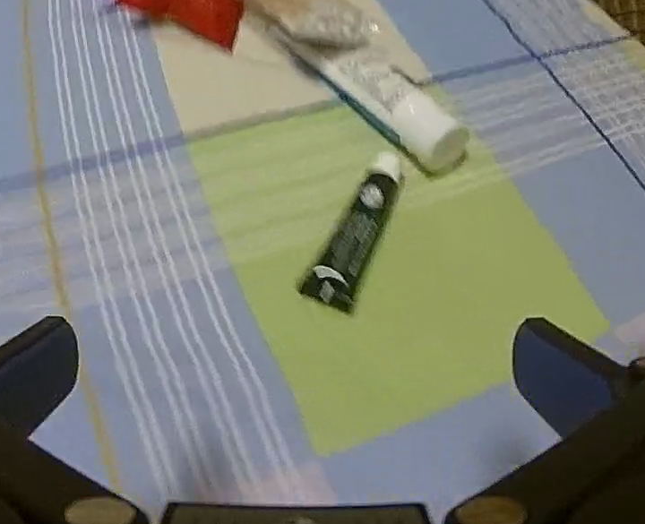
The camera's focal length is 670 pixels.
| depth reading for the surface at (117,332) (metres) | 0.268 |
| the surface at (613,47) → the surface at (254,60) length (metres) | 0.243 |
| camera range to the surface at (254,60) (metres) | 0.361 |
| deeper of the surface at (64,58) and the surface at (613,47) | surface at (613,47) |
